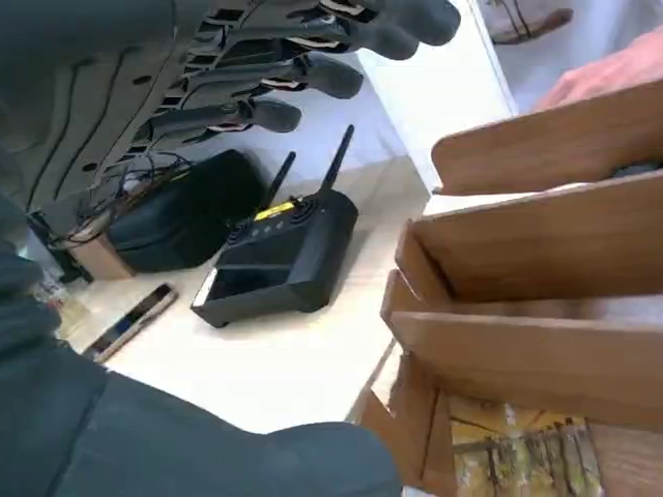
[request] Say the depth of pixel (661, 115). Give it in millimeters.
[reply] approx. 144 millimeters
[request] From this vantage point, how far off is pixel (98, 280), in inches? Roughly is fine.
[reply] approx. 40 inches
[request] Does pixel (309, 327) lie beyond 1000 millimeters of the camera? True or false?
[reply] false
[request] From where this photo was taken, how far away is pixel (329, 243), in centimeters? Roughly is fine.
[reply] approx. 43 centimeters
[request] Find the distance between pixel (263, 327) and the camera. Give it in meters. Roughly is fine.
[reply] approx. 0.45 meters
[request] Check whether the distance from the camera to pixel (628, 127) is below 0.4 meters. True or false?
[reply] true
